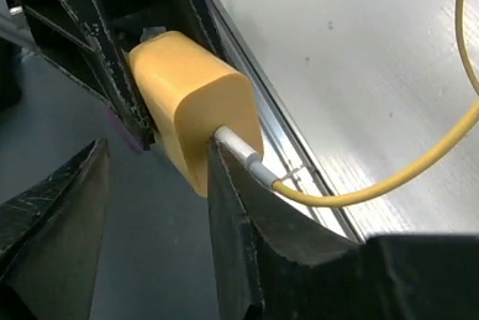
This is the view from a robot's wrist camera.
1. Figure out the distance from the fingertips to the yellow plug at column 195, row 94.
2.2 centimeters away.
